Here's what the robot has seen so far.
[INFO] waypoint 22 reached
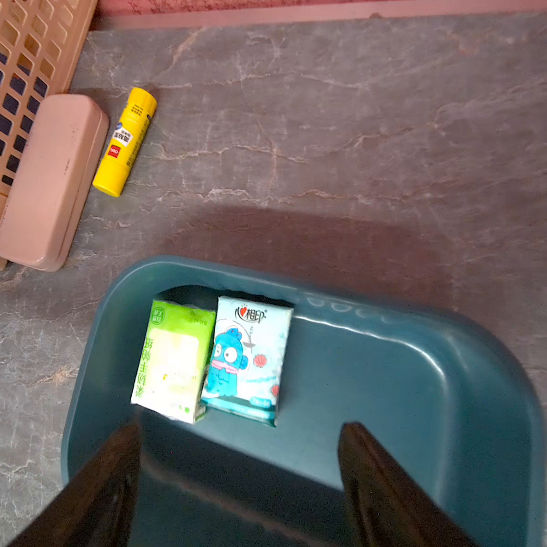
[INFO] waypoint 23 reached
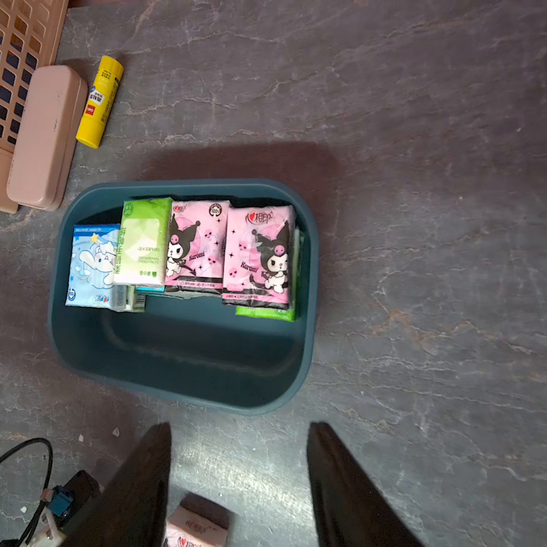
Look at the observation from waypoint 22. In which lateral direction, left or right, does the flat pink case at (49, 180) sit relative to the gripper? Pretty sure it's left.
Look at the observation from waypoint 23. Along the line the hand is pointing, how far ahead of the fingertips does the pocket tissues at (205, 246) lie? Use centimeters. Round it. Close to 17 cm.
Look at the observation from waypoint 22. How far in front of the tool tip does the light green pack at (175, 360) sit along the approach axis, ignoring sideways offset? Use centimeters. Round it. 10 cm from the fingertips.
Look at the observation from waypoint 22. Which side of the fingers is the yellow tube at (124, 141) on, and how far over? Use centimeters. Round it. My estimate is 10 cm left.
